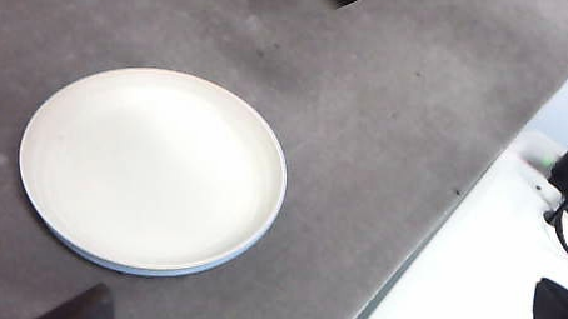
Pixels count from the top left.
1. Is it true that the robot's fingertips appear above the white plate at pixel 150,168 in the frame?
no
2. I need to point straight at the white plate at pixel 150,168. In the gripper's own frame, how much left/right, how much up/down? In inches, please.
left: 5.9 in / down: 4.1 in
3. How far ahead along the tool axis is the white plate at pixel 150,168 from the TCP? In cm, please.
34.8 cm
